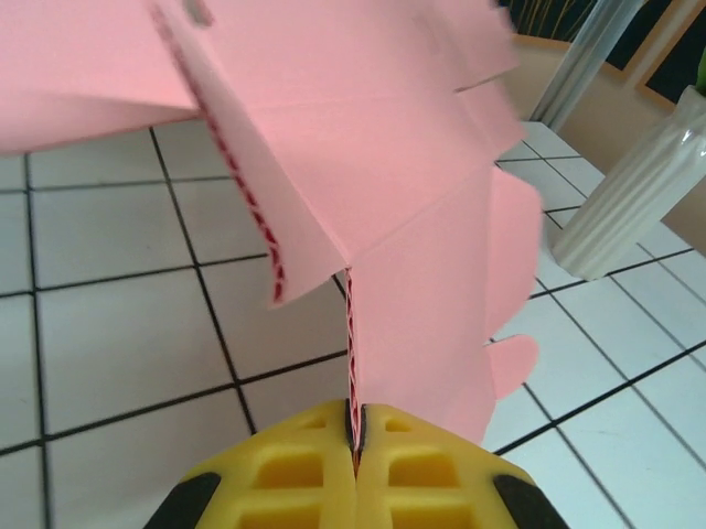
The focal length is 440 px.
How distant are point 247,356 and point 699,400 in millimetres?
376

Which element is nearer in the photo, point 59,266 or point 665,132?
point 59,266

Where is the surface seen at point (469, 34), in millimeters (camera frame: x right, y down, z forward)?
(62, -122, 227)

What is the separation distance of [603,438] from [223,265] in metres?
0.306

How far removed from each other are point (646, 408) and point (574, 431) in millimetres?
84

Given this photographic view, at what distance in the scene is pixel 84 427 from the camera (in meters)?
0.228

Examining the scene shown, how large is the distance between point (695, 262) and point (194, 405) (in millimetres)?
592

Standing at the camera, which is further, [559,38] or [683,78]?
[559,38]

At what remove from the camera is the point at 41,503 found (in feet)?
0.660

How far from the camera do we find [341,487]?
0.061 meters

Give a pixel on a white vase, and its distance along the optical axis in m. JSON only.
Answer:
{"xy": [630, 197], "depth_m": 0.377}

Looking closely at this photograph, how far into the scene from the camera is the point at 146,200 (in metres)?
0.352

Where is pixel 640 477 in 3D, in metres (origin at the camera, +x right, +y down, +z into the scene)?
(0.200, 0.145, 0.298)

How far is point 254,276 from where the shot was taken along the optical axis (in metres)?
0.328

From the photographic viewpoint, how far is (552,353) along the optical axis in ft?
1.175

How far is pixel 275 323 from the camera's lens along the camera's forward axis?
304 mm

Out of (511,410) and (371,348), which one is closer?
(371,348)

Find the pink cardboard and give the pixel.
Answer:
(420,254)

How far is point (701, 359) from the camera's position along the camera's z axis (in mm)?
404
